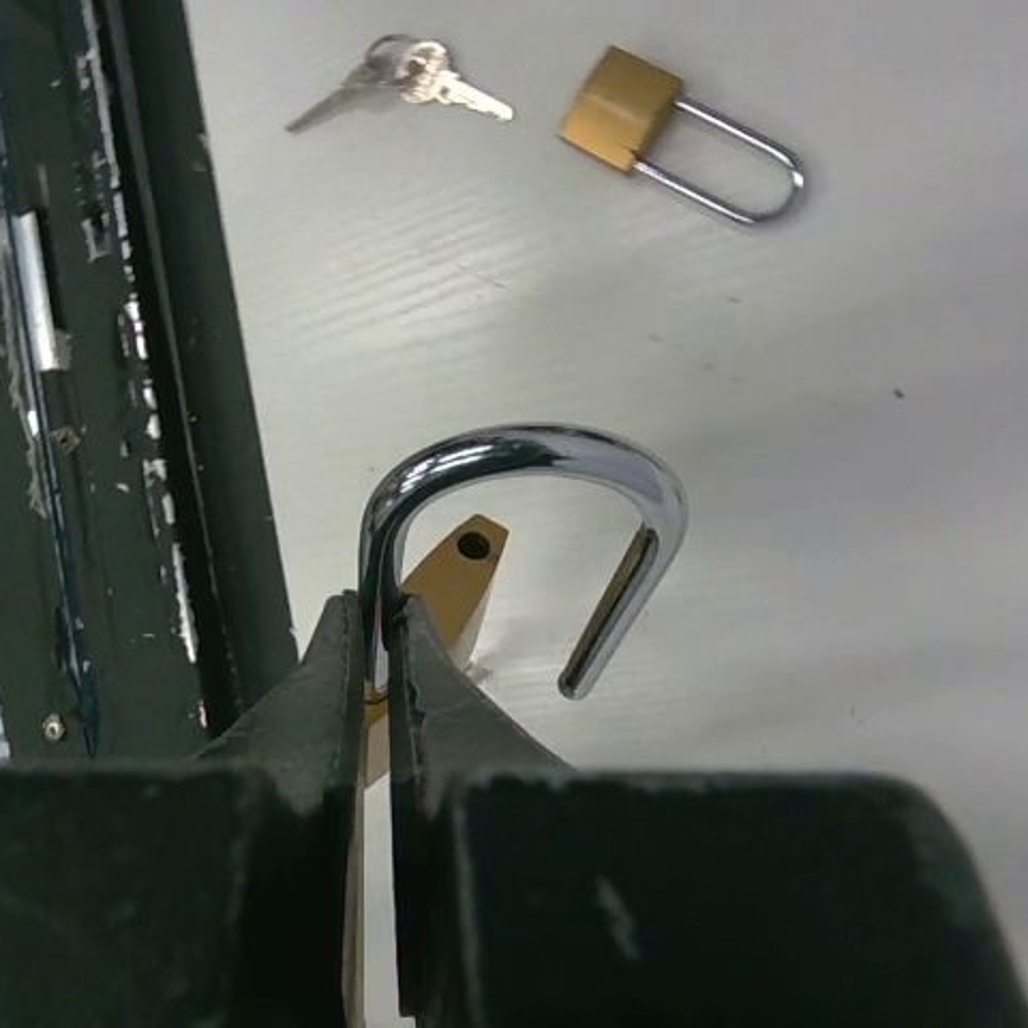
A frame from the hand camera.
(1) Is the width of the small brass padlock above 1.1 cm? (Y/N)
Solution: Y
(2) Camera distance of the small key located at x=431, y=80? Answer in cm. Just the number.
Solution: 28.4
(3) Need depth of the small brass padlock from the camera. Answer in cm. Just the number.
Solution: 24.7
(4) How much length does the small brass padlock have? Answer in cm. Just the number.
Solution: 7.1
